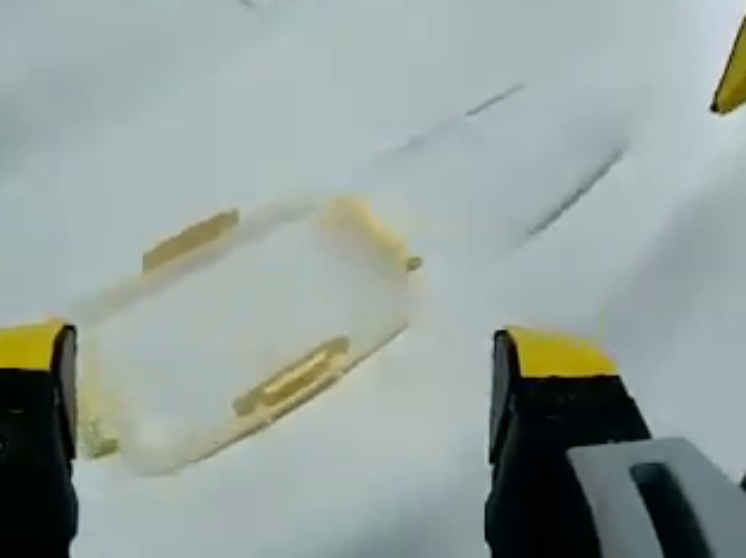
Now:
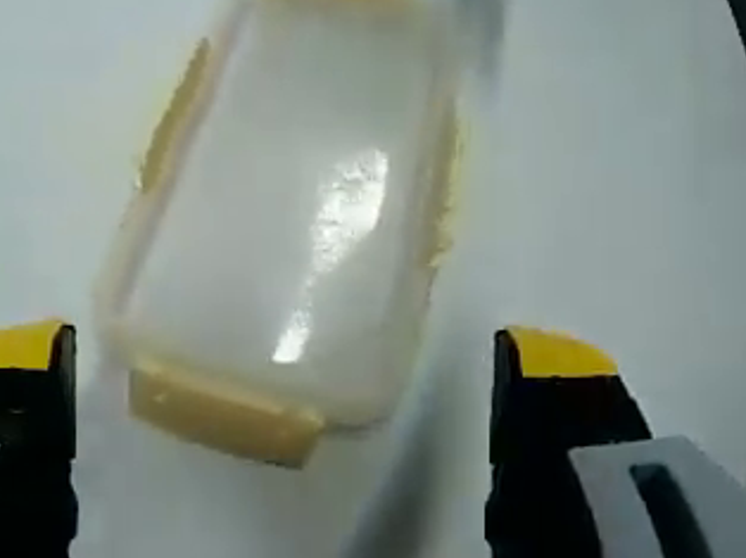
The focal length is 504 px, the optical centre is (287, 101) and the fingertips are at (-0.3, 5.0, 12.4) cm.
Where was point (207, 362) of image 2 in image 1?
[129, 410]
